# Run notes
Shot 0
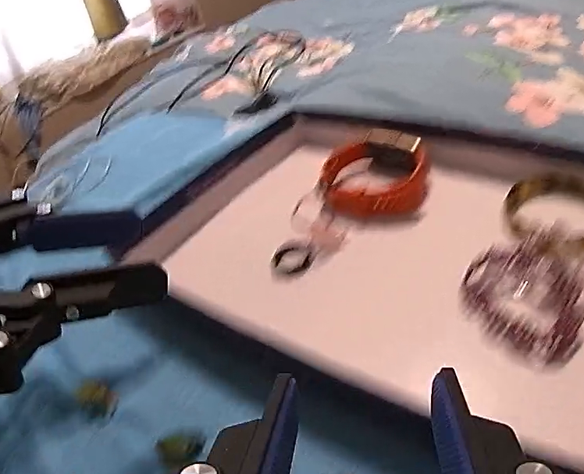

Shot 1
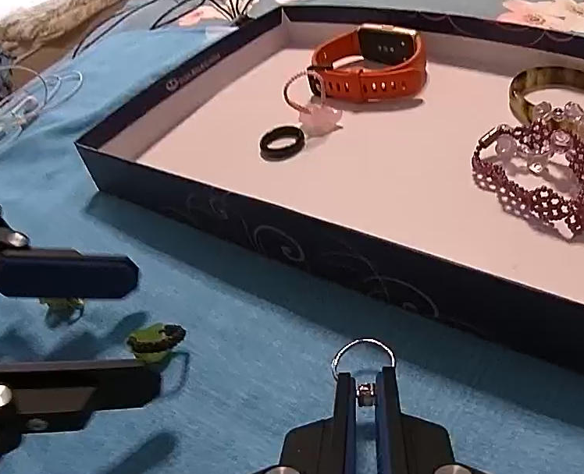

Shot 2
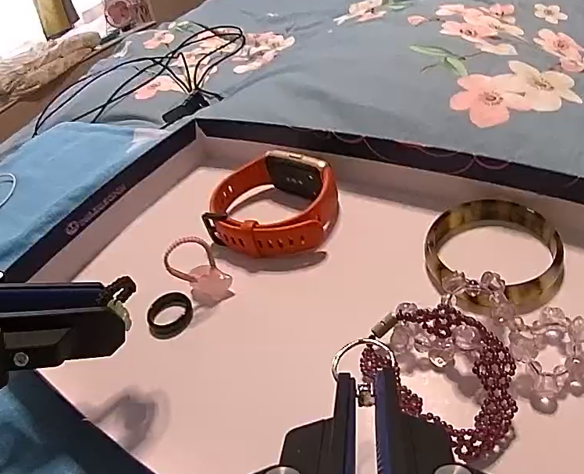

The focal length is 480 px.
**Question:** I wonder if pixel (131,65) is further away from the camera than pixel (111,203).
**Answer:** Yes

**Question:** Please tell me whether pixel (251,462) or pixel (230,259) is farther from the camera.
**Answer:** pixel (230,259)

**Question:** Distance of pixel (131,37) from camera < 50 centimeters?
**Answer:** No

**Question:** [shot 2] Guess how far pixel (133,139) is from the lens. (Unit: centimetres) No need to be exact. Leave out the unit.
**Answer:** 39

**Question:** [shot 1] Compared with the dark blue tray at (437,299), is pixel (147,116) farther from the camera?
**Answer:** Yes

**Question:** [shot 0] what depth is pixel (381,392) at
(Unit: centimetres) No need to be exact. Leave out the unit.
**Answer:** 15

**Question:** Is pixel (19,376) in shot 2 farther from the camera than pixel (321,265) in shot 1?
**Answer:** Yes

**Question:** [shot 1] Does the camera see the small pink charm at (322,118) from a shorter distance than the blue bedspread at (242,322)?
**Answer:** No

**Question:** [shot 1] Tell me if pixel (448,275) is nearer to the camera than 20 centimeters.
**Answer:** Yes

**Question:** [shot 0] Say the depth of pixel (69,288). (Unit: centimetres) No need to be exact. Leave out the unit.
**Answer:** 16

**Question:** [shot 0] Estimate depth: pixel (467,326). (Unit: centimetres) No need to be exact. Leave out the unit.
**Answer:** 20

